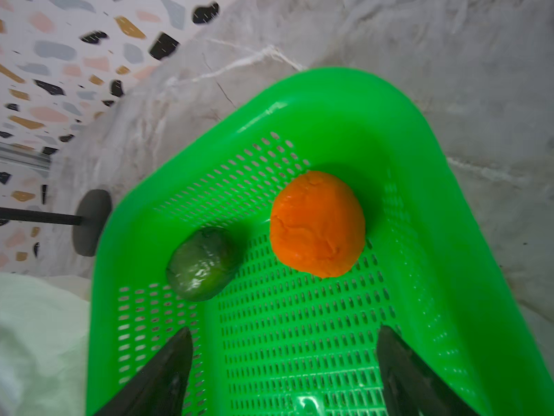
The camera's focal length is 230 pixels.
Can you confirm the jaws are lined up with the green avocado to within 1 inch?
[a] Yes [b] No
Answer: b
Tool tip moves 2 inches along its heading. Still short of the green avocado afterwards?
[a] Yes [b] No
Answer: a
